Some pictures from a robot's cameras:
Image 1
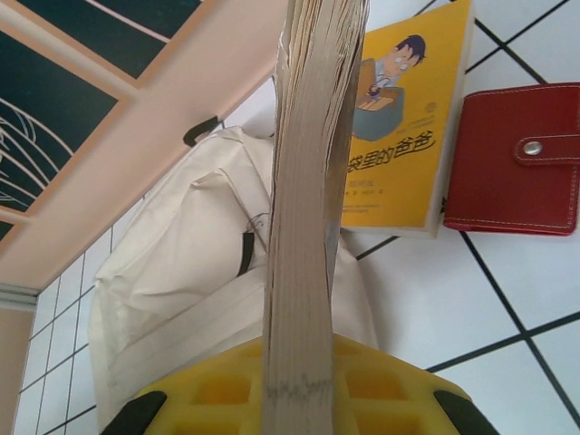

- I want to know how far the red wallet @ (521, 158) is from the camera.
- 232 mm
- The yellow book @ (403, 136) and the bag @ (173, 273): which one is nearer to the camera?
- The yellow book
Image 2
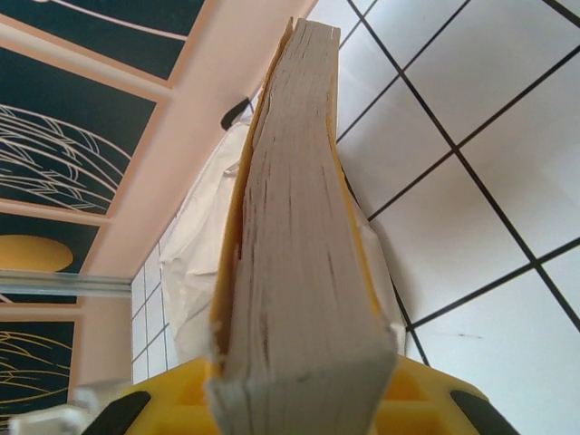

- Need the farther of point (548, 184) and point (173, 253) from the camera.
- Point (173, 253)
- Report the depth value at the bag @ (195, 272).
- 501 mm
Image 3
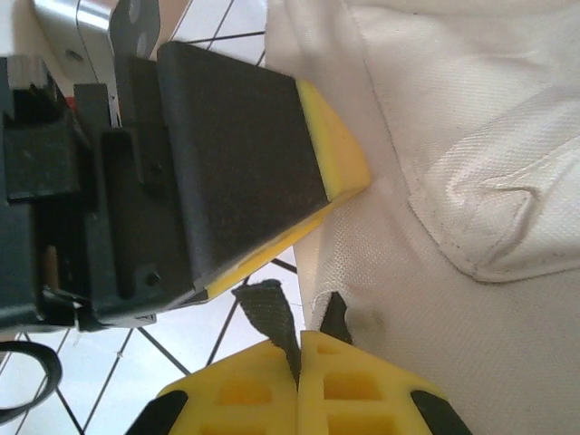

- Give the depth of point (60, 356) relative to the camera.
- 362 mm
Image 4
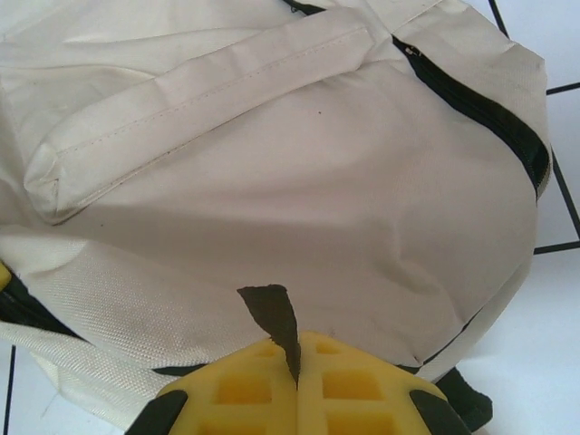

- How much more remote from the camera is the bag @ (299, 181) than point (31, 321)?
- 48 mm
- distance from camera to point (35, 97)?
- 264 mm
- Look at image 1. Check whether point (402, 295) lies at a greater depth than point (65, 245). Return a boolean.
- False
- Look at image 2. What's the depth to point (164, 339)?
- 671 mm
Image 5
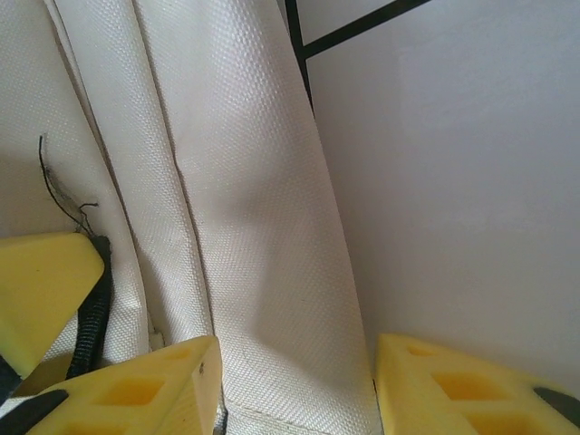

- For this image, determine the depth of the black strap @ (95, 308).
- 123 mm
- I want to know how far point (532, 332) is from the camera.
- 79 mm
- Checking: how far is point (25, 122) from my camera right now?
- 123 mm
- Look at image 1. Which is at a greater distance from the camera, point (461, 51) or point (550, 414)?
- Point (461, 51)
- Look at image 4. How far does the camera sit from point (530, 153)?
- 207 mm
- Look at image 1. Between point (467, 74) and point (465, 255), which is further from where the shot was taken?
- Point (467, 74)
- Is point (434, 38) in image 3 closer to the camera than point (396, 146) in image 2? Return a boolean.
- True
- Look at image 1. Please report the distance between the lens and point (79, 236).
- 705 mm
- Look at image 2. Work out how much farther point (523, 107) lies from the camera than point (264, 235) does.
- 173 mm
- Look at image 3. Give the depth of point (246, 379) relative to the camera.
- 69 mm
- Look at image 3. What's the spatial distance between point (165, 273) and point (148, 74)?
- 49 mm
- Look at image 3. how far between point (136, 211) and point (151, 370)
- 242 mm
